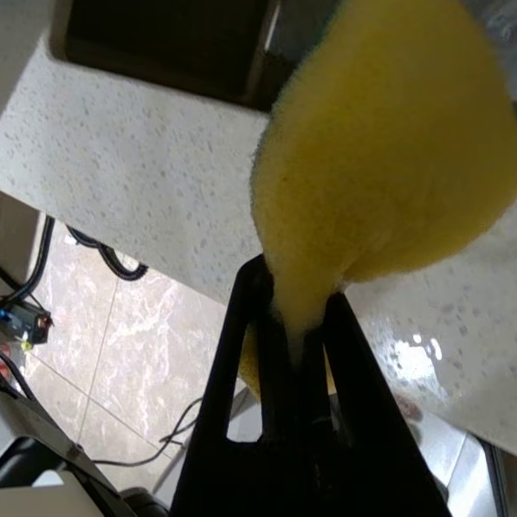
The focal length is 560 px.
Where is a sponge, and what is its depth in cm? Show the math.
Position in the image: (392, 164)
Endpoints: (310, 56), (430, 263)
Size in pixels = sqrt((430 - 310)^2 + (263 - 56)^2) = 239 px
Actual size ≈ 5.4 cm
Distance from the camera = focal length * actual size / size in pixels = 560 * 5.4 / 239 = 12.7 cm
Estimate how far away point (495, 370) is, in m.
0.231
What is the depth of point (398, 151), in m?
0.116
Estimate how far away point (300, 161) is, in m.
0.109
